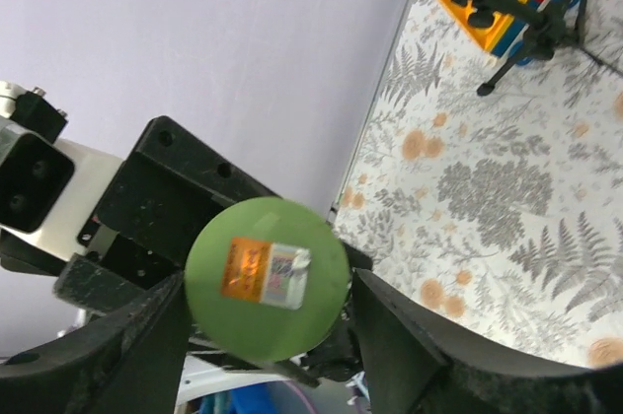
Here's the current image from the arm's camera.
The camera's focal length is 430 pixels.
Would rotating the camera to the left push the small black stand at [543, 39] further from the centre of view? yes
If one sentence says the small black stand at [543, 39] is not left of centre and another says the small black stand at [543, 39] is not right of centre, which sentence is wrong, the second or the first? the second
